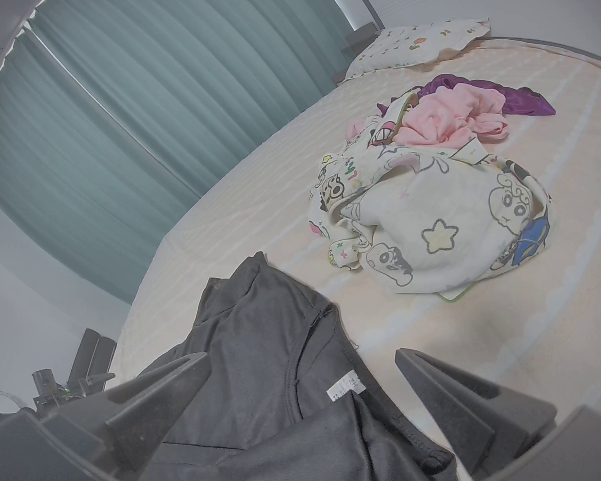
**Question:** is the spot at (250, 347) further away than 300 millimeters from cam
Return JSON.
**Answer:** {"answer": false}

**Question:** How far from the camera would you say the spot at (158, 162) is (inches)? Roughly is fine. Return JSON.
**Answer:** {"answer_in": 50}

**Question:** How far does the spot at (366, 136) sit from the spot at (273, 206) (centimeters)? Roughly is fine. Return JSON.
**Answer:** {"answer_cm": 26}

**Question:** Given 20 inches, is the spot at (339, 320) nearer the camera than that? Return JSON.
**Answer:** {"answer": true}

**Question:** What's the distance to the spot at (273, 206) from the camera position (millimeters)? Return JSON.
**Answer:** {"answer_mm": 440}

